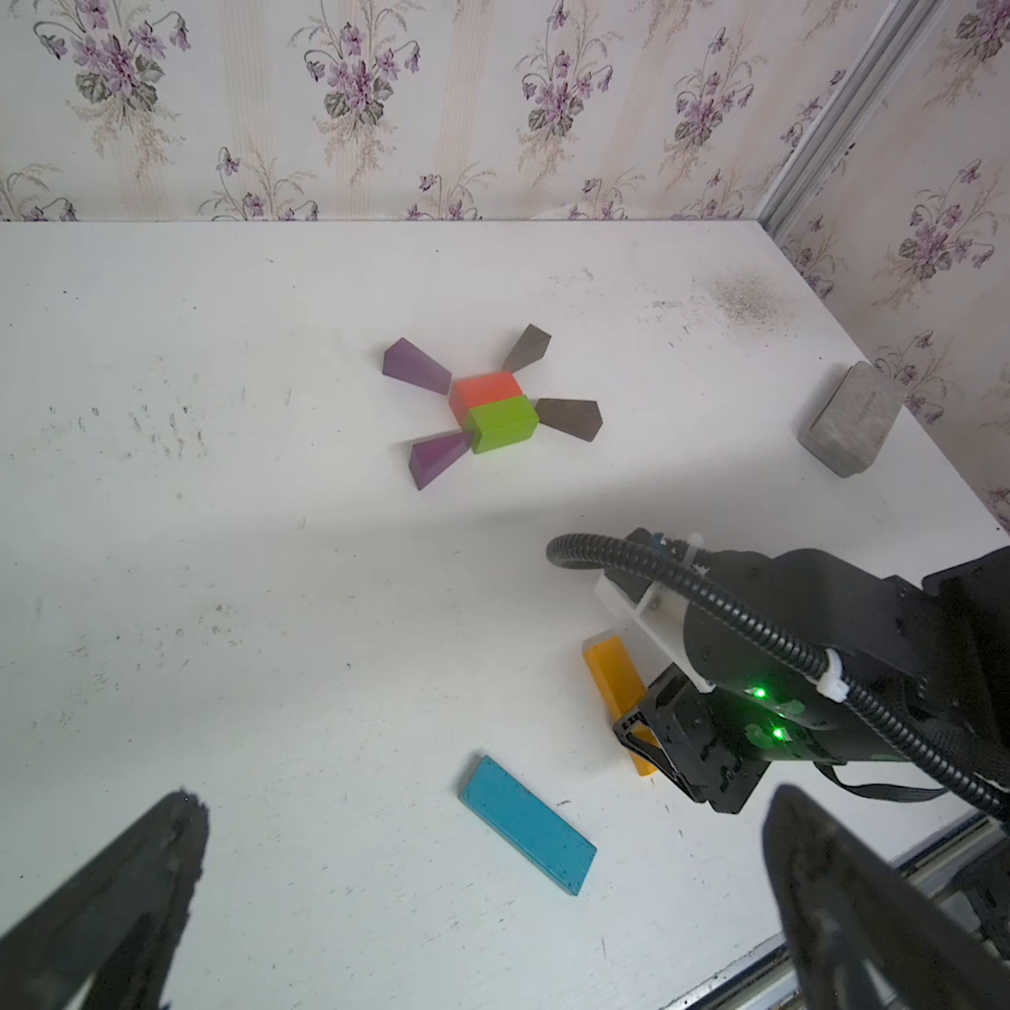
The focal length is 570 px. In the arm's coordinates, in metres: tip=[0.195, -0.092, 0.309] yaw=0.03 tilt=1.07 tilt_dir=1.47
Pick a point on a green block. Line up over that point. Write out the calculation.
Green block: pixel (502, 422)
Where the gripper would land: (371, 876)
Offset right in the image ≈ 0.079 m
Offset up in the image ≈ 0.318 m
Image right, in the arm's axes = (cos(yaw), sin(yaw)) = (cos(0.03), sin(0.03)) = (1.000, 0.030)
Image up, in the arm's axes = (-sin(yaw), cos(yaw)) = (-0.030, 1.000)
Move = offset right * image right + offset up * image up = 0.079 * (1.000, 0.030) + 0.318 * (-0.030, 1.000) = (0.069, 0.320) m
Target = tip + move = (0.195, -0.092) + (0.069, 0.320) = (0.264, 0.228) m
Length of the move = sqrt(0.069^2 + 0.320^2) = 0.327 m
Lined up already (within 0.02 m)? 0.327 >= 0.02, so no
